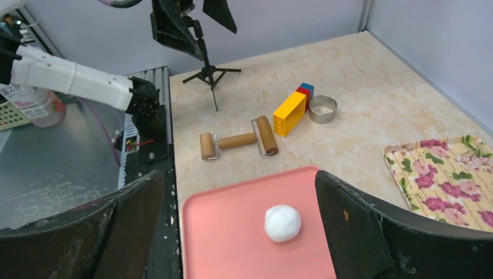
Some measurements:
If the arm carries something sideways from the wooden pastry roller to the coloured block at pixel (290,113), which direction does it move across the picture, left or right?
Right
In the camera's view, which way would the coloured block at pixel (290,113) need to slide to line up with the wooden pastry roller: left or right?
Left
